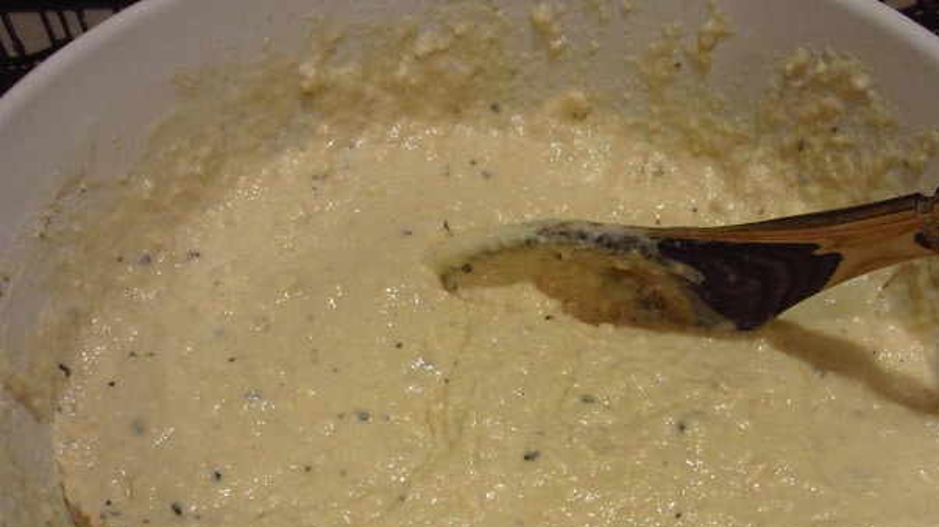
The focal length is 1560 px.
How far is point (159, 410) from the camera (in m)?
0.35
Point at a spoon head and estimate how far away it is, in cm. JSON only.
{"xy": [582, 272], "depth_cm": 36.4}
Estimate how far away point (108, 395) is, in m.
0.35
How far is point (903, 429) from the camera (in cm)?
34.2
